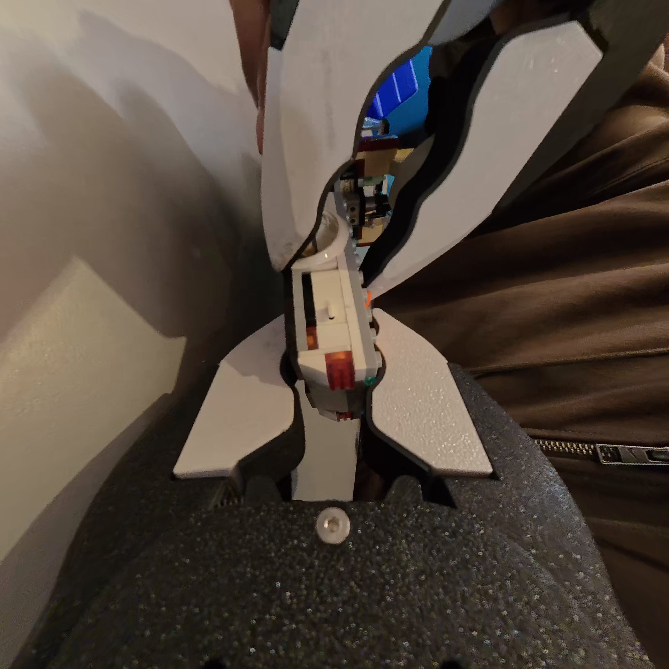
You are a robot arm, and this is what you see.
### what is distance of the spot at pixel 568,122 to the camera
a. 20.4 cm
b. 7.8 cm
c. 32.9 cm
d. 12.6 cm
b.

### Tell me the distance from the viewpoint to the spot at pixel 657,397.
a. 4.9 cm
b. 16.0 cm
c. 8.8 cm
b.

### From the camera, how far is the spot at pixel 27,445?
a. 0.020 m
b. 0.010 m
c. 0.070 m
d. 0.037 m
c.

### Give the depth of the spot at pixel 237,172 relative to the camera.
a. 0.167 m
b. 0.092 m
a.

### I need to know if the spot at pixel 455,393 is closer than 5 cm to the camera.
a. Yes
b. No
b.

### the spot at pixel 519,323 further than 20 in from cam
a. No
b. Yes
a.

